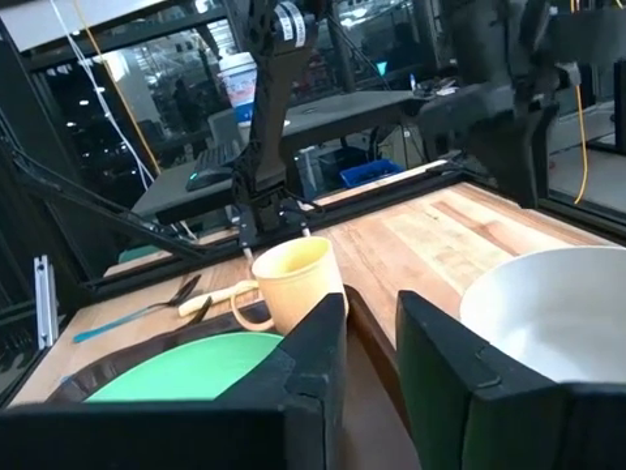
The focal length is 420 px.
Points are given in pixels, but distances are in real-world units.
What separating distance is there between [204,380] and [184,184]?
85.2 centimetres

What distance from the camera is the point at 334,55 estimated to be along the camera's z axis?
5.262ft

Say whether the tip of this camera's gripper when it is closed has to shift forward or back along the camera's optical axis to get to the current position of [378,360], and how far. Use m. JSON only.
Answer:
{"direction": "forward", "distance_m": 0.270}

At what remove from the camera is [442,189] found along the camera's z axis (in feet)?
2.55

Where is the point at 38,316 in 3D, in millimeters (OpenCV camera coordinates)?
(-422, 125, 660)

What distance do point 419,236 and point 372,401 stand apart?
1.064 feet

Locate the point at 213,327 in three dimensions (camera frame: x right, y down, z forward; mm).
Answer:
(-121, 112, 522)

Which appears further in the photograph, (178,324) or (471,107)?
(178,324)

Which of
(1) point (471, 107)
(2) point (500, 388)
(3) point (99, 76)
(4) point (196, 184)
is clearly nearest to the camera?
(2) point (500, 388)

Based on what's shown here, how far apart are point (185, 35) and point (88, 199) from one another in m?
3.25

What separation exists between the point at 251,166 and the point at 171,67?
331.4cm

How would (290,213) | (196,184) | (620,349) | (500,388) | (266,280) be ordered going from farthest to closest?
(196,184) → (290,213) → (266,280) → (620,349) → (500,388)

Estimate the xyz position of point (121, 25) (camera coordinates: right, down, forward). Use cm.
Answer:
(-150.6, -165.2, 337.2)

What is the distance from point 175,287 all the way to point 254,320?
26.1cm

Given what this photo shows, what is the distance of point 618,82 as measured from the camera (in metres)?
3.04

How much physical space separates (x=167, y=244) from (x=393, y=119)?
0.71 m

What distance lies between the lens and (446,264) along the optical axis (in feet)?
1.71

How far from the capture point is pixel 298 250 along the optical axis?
1.553 ft

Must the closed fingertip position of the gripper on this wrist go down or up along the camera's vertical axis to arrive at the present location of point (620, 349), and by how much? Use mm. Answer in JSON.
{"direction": "down", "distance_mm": 71}

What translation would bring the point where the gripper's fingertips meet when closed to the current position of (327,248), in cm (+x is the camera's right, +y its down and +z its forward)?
(0.2, -0.5, 32.8)

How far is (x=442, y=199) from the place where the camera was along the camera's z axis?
734 millimetres

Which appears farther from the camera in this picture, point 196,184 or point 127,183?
point 127,183

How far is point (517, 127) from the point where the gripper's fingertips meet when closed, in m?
0.24

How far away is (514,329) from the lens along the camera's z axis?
37.0 cm

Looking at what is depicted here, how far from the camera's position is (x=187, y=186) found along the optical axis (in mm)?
1098

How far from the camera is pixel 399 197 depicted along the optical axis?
78.8cm

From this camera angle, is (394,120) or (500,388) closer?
(500,388)
